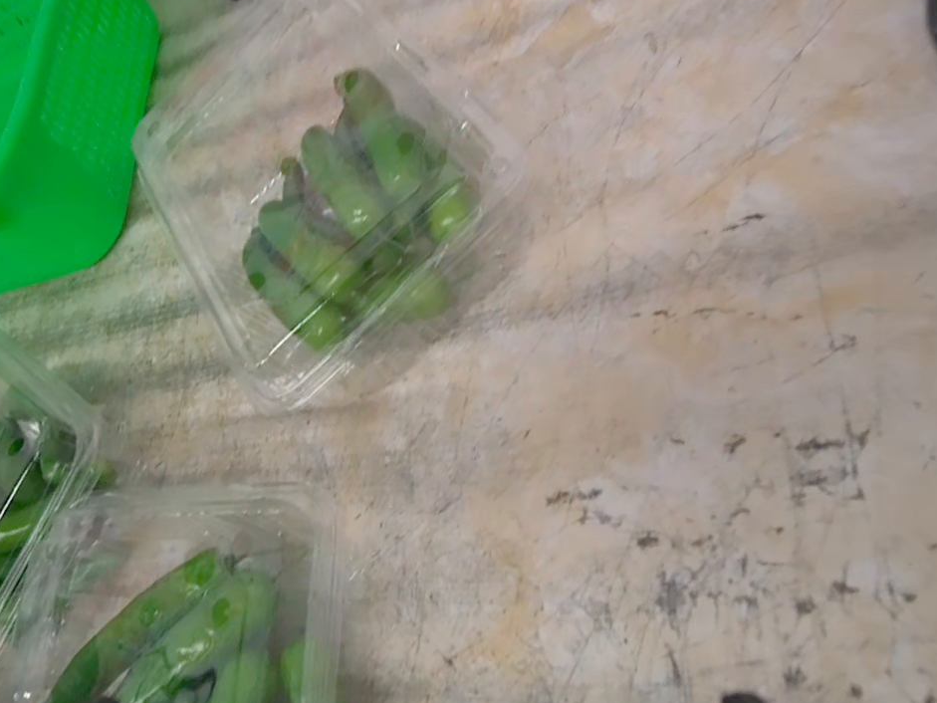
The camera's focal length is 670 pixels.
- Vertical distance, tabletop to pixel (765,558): 0.0 centimetres
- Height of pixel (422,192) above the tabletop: 3.2 centimetres
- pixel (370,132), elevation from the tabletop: 3.9 centimetres
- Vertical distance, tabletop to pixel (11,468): 4.7 centimetres
